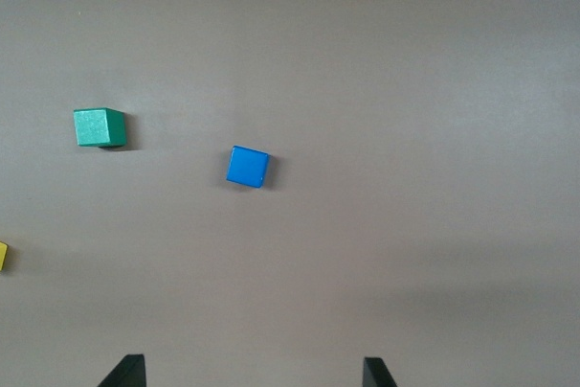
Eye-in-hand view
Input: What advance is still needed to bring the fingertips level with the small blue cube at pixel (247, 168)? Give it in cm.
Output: approximately 36.2 cm
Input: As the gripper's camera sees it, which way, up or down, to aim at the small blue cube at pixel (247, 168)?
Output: up
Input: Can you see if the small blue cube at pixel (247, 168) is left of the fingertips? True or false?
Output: true
